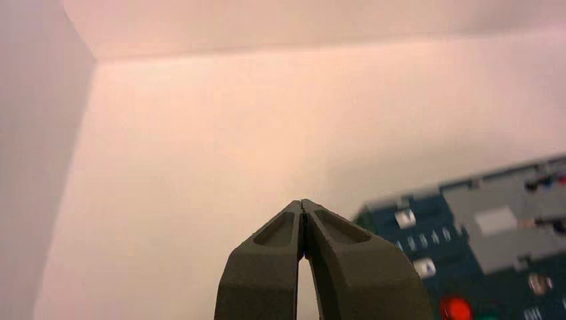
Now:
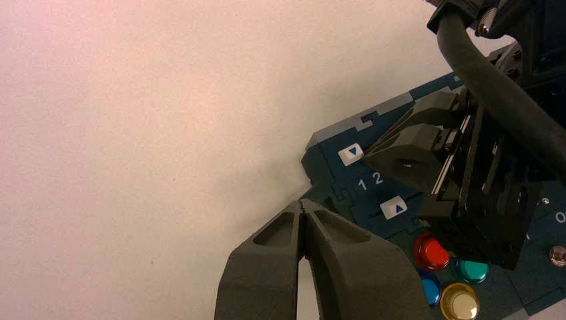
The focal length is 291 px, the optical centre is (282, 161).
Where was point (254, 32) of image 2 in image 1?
[320, 130]
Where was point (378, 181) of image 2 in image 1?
[412, 247]
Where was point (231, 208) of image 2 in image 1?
hidden
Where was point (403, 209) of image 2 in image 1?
[432, 270]
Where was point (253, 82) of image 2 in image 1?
[315, 164]
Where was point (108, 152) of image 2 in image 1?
[198, 197]
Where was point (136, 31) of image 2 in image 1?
[236, 117]
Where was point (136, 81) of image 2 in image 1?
[229, 150]
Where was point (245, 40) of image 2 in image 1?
[313, 134]
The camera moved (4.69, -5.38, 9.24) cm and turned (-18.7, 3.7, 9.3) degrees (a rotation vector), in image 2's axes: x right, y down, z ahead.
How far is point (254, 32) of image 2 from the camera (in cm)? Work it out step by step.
Same point in image 1: (320, 130)
Lens distortion: small
Without the rotation = (320, 130) rotated by (18.7, -3.7, -9.3) degrees = (289, 23)
Parallax in x = 289 - 254 = 35 px
Pixels from centre = 289 - 282 = 7 px
Depth = (focal length * move right - pixels from centre * move ahead) / parallax = (291 * 4.69 - 7 * 9.24) / 35 = (1364.79 - 64.68) / 35 = 1300.11 / 35 = 37.1 cm
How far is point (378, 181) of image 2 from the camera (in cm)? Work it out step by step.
Same point in image 1: (412, 247)
Lens distortion: small
Without the rotation = (412, 247) rotated by (18.7, -3.7, -9.3) degrees = (391, 130)
Parallax in y = 130 - 181 = -51 px
Pixels from centre = 130 - 161 = -31 px
Depth = (focal length * move down - pixels from centre * move ahead) / parallax = (291 * (-5.38) - (-31) * 9.24) / (-51) = (-1565.58 - (-286.44)) / (-51) = -1279.14 / (-51) = 25.1 cm
